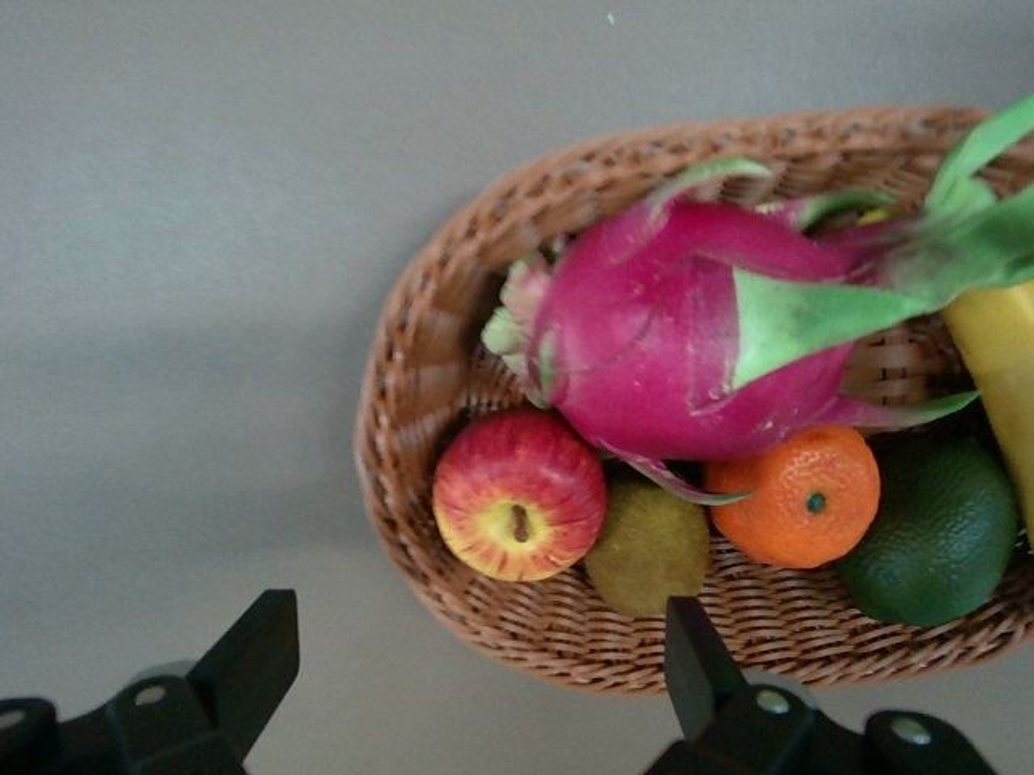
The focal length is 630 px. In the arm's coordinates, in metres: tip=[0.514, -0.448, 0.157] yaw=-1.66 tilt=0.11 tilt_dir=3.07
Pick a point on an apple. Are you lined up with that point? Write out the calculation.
Apple: at (519, 496)
Spot straight below the gripper: (495, 510)
Offset right in the picture ≈ 0.010 m
Offset up in the picture ≈ 0.006 m
Picture right, in the arm's axes = (cos(yaw), sin(yaw)) = (cos(-1.66), sin(-1.66)) = (-0.089, -0.996)
Picture up, in the arm's axes = (-sin(yaw), cos(yaw)) = (0.996, -0.089)
Move = offset right × picture right + offset up × picture up = 0.010 × (-0.089, -0.996) + 0.006 × (0.996, -0.089) = (0.005, -0.010) m
Target = tip + move = (0.514, -0.448) + (0.005, -0.010) = (0.519, -0.458) m
Length of the move = √(0.005² + (-0.010)²) = 0.011 m
Lined up (within 0.02 m)? 0.011 < 0.02, so yes
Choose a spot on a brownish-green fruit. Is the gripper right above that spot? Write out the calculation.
Brownish-green fruit: at (928, 564)
Spot straight below the gripper: (495, 510)
Offset right in the picture ≈ 0.178 m
Offset up in the picture ≈ -0.029 m
Picture right, in the arm's axes = (cos(yaw), sin(yaw)) = (cos(-1.66), sin(-1.66)) = (-0.089, -0.996)
Picture up, in the arm's axes = (-sin(yaw), cos(yaw)) = (0.996, -0.089)
Move = offset right × picture right + offset up × picture up = 0.178 × (-0.089, -0.996) + (-0.029) × (0.996, -0.089) = (-0.045, -0.175) m
Target = tip + move = (0.514, -0.448) + (-0.045, -0.175) = (0.469, -0.623) m
Length of the move = √((-0.045)² + (-0.175)²) = 0.181 m
Lined up (within 0.02 m)? 0.181 ≥ 0.02, so no
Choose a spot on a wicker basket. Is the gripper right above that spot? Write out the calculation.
Wicker basket: at (792, 622)
Spot straight below the gripper: (495, 510)
Offset right in the picture ≈ 0.140 m
Offset up in the picture ≈ -0.077 m
Picture right, in the arm's axes = (cos(yaw), sin(yaw)) = (cos(-1.66), sin(-1.66)) = (-0.089, -0.996)
Picture up, in the arm's axes = (-sin(yaw), cos(yaw)) = (0.996, -0.089)
Move = offset right × picture right + offset up × picture up = 0.140 × (-0.089, -0.996) + (-0.077) × (0.996, -0.089) = (-0.089, -0.133) m
Target = tip + move = (0.514, -0.448) + (-0.089, -0.133) = (0.425, -0.581) m
Length of the move = √((-0.089)² + (-0.133)²) = 0.160 m
Lined up (within 0.02 m)? 0.160 ≥ 0.02, so no
